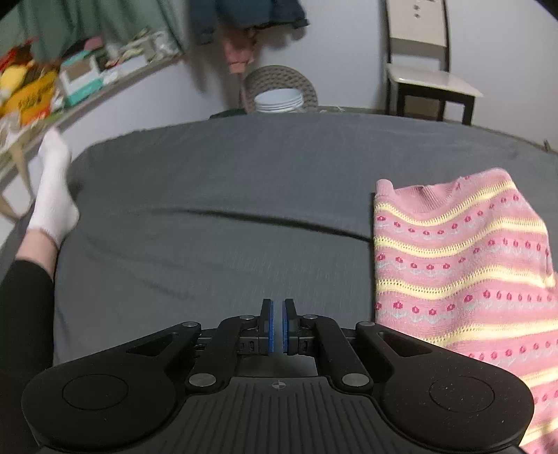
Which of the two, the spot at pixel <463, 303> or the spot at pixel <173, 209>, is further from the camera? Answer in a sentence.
Of the two, the spot at pixel <463, 303> and the spot at pixel <173, 209>, the farther is the spot at pixel <173, 209>.
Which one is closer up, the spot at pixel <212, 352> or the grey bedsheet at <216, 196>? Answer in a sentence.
Weighing the spot at pixel <212, 352> against the grey bedsheet at <216, 196> for camera distance, the nearer is the spot at pixel <212, 352>.
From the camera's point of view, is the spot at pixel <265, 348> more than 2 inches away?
yes
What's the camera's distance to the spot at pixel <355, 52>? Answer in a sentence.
From the viewpoint of this photo, the spot at pixel <355, 52> is 45.0 inches away.
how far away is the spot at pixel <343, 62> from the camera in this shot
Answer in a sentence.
The estimated depth of the spot at pixel <343, 62> from the camera is 47.6 inches.
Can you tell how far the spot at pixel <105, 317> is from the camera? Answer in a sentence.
The spot at pixel <105, 317> sits 9.4 inches from the camera.
